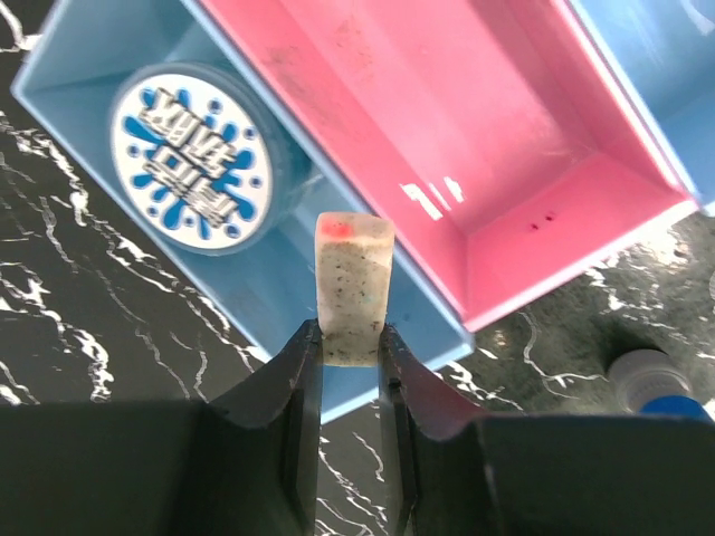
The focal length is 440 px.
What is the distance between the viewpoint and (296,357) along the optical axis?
0.104 m

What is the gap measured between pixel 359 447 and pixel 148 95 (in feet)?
0.775

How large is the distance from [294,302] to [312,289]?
17 mm

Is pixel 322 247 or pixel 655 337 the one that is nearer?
pixel 322 247

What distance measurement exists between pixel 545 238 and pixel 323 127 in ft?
0.283

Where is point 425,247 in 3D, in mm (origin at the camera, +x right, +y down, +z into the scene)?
(23, -9, 154)

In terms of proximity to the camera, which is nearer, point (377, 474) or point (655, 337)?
point (655, 337)

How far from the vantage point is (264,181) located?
5.47 inches

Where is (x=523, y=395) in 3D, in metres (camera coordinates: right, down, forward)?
(0.092, 0.070, 0.244)

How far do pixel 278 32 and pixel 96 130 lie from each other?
0.249ft

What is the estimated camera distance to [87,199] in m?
0.246

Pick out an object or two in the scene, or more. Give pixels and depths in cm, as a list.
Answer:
- light blue translucent plastic bin [67,67]: 15.2 cm
- pink translucent bin [581,212]: 15.1 cm

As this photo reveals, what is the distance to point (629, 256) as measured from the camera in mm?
201

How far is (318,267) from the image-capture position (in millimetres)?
121

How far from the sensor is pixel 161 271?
0.842 feet

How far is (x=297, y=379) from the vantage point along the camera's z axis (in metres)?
0.091

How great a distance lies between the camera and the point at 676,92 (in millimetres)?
166

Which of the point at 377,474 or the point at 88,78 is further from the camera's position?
the point at 377,474
